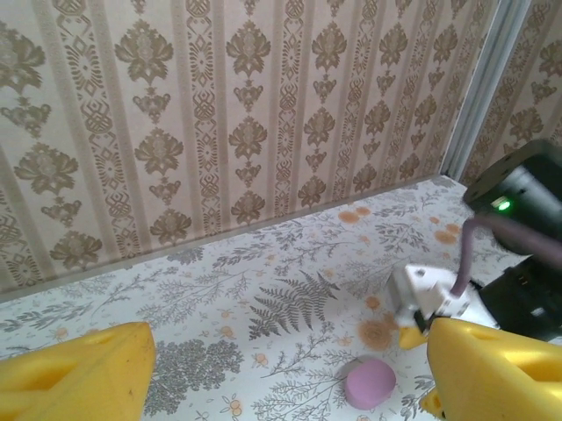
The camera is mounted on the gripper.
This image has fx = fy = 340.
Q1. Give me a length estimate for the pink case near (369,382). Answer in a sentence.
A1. It measures roughly 0.062 metres.

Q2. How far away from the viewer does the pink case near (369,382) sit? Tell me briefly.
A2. 0.370 metres.

